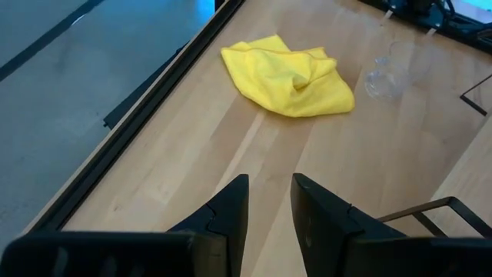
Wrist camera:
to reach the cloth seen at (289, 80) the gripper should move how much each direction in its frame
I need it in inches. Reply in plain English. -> The move is 2.1 inches to the right, 0.4 inches up and 11.9 inches forward.
